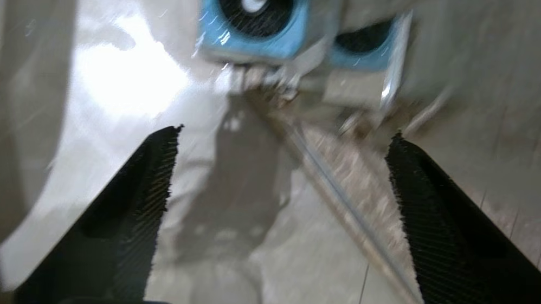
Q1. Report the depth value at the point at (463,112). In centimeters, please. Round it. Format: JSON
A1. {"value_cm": 59}

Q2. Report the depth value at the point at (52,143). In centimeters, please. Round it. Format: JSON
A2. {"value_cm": 47}

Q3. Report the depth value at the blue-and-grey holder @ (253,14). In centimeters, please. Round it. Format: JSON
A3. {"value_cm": 35}

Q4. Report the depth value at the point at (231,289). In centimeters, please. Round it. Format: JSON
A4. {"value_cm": 56}

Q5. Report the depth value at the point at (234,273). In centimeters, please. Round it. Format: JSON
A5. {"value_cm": 56}

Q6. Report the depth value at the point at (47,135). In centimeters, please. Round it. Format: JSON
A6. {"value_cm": 47}

